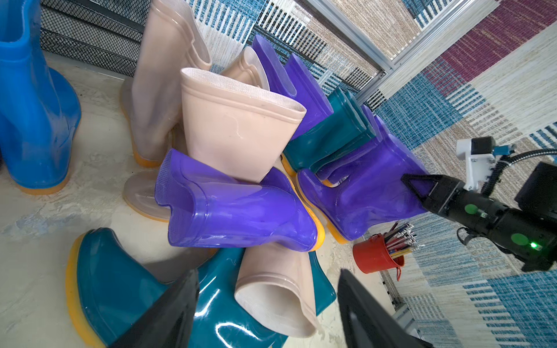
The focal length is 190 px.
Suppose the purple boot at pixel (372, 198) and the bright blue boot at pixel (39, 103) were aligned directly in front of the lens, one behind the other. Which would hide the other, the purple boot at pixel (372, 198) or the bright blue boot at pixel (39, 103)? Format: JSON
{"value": "the bright blue boot"}
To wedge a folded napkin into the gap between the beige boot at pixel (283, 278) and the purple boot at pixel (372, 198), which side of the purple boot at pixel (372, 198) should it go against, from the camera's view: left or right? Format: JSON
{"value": "left"}
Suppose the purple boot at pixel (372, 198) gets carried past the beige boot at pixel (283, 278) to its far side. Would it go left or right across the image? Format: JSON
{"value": "left"}
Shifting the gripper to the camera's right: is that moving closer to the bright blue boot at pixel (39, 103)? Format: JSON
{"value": "no"}
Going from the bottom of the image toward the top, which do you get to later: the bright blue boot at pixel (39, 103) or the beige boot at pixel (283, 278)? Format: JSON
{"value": "the bright blue boot"}
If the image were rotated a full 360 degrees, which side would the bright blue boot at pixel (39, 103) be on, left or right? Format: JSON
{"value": "left"}
